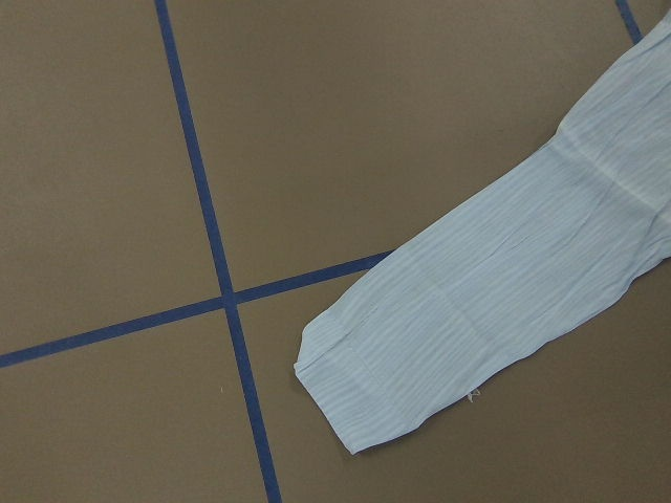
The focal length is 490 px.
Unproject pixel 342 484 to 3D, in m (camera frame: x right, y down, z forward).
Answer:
(0.005, 0.174, 0.368)

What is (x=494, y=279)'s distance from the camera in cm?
39.0

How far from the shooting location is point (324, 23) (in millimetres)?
436

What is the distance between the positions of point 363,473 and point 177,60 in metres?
0.380

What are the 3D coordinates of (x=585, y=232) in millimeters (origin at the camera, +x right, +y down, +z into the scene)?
(202, -18, 395)

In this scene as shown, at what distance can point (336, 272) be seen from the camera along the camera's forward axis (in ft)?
1.302

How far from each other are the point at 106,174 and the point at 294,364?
226 mm

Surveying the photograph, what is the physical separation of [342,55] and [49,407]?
378mm

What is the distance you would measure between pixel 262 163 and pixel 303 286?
111 mm

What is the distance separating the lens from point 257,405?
14.93 inches

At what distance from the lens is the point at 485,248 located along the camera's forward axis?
0.394 m

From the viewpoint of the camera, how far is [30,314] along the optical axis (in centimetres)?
39.4

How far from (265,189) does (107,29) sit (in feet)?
0.693

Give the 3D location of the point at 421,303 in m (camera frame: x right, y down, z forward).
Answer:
(0.068, 0.039, 0.387)

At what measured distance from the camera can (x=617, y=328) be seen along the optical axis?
1.262 feet

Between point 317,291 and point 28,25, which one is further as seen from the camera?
point 28,25

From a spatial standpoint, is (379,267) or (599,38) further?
(599,38)

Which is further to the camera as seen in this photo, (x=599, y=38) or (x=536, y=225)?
(x=599, y=38)

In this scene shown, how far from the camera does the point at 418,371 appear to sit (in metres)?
0.377

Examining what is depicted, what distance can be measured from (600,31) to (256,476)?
0.474 meters

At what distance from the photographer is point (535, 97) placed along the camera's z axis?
0.421 metres
